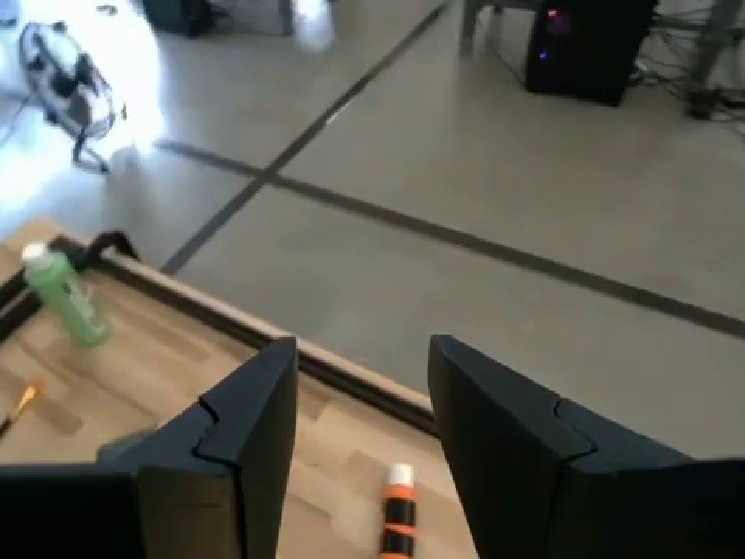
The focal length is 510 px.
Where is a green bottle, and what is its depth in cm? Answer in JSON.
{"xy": [55, 281], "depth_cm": 59.8}
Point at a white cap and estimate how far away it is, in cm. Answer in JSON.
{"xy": [402, 472], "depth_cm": 51.0}
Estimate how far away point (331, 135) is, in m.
2.500
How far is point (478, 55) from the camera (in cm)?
290.3
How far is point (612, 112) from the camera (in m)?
2.413
